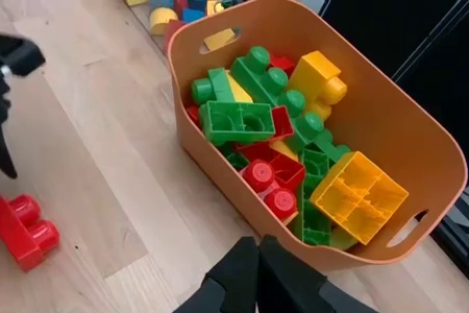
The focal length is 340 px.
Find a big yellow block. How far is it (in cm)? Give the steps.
Location: (356, 196)
Edge pixels: (329, 172), (387, 221)
Apparent size = √((387 - 329)² + (221 - 172)²) = 76 px
Real size ≈ 7.1 cm
Depth = focal length · real size / apparent size = 340 · 7.1 / 76 = 31.8 cm
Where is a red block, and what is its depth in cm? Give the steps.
Location: (28, 234)
Edge pixels: (3, 199), (44, 257)
Apparent size = √((44 - 3)² + (257 - 199)²) = 71 px
Real size ≈ 6.3 cm
Depth = focal length · real size / apparent size = 340 · 6.3 / 71 = 30.2 cm
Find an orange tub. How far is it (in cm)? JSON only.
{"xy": [377, 121], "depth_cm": 36.4}
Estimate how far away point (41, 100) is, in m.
0.382
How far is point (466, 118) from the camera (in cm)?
128.1
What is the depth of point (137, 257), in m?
0.328
